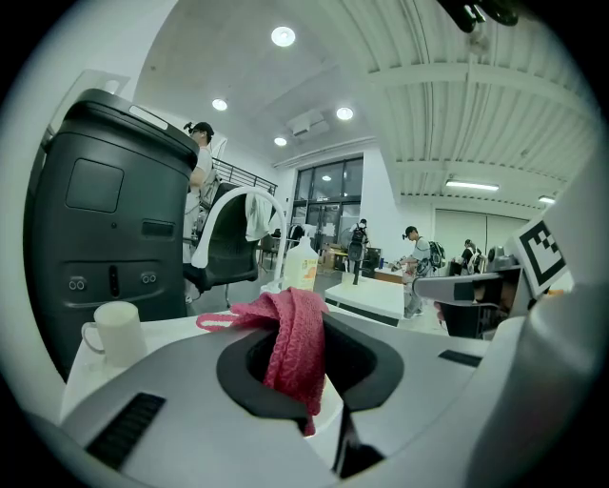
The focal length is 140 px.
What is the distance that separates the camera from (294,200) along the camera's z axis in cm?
689.0

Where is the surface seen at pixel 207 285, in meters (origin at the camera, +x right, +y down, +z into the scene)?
(-0.535, 0.236, 0.697)

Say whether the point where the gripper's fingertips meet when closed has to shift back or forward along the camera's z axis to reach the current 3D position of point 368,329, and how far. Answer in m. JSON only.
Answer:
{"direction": "back", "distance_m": 0.038}

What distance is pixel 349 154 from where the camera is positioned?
5.03 m

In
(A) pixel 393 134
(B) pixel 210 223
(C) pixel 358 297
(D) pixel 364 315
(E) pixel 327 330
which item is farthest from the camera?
(A) pixel 393 134

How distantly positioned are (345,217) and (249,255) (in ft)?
16.07

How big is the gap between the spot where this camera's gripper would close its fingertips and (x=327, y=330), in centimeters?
2.7

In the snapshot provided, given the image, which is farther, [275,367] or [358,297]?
[358,297]

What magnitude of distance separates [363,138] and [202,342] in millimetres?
6180

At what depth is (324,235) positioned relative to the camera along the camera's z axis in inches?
229.55

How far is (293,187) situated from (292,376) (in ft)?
23.41

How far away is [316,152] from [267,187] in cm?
279.0

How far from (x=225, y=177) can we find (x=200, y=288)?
18.478ft

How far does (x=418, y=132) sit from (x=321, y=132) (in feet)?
14.26

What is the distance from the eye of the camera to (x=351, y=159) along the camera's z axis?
208.77 inches

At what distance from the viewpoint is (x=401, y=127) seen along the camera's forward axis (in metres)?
1.60

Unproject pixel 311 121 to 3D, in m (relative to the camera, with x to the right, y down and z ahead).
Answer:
(0.270, -4.409, 4.301)

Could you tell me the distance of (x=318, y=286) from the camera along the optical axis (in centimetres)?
272.2

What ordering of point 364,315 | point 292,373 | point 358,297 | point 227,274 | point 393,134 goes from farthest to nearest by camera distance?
point 393,134, point 227,274, point 358,297, point 364,315, point 292,373

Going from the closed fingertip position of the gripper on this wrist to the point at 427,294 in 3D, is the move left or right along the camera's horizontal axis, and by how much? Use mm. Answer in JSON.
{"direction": "right", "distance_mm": 146}

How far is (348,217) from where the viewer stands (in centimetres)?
530.4

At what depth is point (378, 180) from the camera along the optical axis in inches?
173.48

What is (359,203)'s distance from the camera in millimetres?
5097

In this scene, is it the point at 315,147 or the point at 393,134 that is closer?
the point at 393,134

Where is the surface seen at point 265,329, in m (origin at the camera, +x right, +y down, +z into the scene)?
(-0.023, 0.051, 0.077)

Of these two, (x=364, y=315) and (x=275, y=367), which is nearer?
(x=275, y=367)

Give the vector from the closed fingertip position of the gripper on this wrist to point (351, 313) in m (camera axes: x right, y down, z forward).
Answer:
(0.167, 0.205, 0.376)
